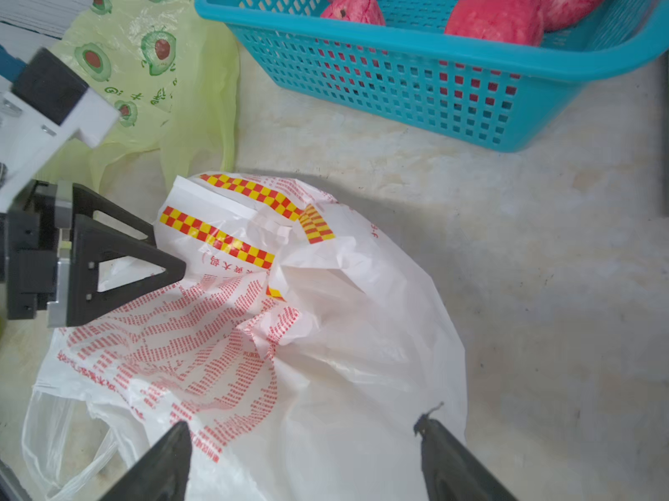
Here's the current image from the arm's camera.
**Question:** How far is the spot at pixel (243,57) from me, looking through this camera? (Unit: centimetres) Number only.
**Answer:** 38.4

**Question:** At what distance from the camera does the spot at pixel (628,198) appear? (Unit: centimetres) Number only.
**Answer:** 21.6

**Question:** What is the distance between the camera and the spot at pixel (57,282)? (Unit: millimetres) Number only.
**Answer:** 149

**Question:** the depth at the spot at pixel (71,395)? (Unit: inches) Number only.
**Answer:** 6.4

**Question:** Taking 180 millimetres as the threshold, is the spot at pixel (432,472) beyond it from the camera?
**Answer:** no

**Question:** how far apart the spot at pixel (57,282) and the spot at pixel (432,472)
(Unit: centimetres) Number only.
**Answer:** 20.7

